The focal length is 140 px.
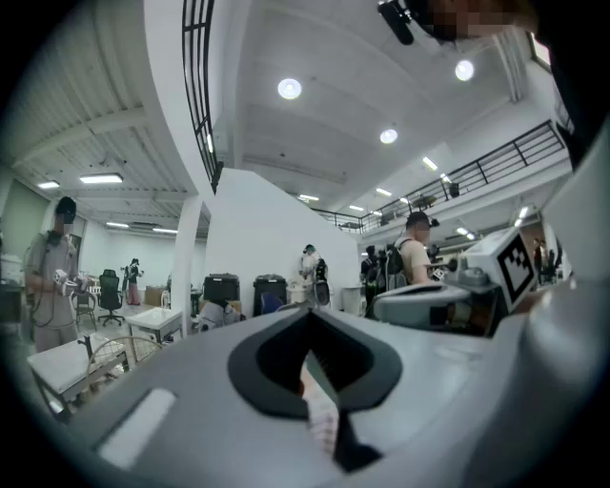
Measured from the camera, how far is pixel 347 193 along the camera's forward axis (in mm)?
8390

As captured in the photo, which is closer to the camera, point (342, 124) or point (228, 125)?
point (228, 125)

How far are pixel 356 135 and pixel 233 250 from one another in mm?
5825

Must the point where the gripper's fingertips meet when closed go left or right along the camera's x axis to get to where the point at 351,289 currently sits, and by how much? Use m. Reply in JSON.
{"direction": "right", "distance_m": 1.143}

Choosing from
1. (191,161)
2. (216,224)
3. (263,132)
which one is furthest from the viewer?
(263,132)

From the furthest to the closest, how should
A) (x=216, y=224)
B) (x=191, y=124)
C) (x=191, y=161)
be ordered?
(x=216, y=224), (x=191, y=161), (x=191, y=124)

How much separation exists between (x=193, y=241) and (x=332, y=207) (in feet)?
26.89

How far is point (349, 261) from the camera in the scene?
409.1 centimetres

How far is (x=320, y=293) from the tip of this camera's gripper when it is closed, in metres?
2.92

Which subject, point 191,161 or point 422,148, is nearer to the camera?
point 191,161

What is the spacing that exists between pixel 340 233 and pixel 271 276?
258.5 centimetres

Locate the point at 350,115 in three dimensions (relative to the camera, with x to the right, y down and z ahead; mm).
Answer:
(1554, -4250, 3963)

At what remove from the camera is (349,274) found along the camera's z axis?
13.030 ft

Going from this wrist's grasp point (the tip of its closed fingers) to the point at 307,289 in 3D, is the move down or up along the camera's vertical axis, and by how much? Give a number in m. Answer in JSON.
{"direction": "down", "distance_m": 1.100}

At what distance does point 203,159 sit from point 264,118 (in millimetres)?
3562

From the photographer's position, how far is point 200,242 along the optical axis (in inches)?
190.61

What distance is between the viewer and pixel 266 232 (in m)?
3.33

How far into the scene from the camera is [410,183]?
21.386ft

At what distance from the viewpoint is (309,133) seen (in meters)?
4.86

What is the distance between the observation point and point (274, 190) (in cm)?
367.5

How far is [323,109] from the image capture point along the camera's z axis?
12.597 ft

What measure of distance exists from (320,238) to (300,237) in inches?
23.22

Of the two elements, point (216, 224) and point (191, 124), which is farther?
point (216, 224)

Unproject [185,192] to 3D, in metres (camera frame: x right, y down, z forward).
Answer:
(-2.454, -0.938, 2.349)

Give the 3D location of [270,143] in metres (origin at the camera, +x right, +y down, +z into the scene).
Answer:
(-1.484, -3.978, 5.301)

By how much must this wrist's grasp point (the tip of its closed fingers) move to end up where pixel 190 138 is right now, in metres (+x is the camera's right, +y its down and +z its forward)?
(-1.502, -1.342, 1.217)

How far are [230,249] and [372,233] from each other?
5133 mm
